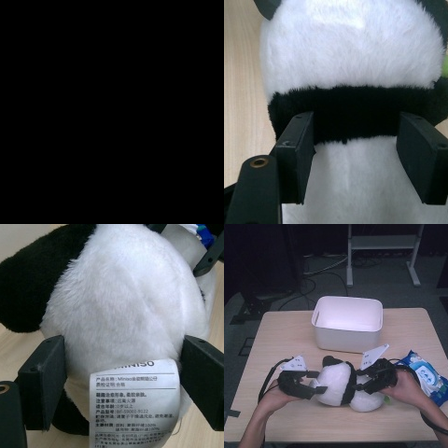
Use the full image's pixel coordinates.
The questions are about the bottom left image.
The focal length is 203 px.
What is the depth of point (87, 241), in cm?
11.2
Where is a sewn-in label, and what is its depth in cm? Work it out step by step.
Position in the image: (133, 399)
Endpoints: (90, 403), (179, 403)
Size in pixels = 179 - 90 = 89 px
True size ~ 3.4 cm
Distance = focal length * true size / size in pixels = 203 * 3.4 / 89 = 7.8 cm
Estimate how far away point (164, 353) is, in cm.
8.6
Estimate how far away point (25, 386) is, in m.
0.065
